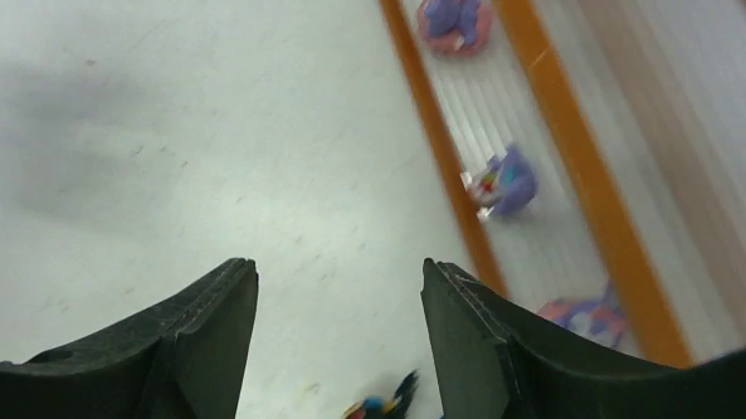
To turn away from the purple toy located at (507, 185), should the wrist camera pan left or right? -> Left.
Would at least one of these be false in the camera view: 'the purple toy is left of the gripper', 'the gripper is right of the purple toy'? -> Yes.
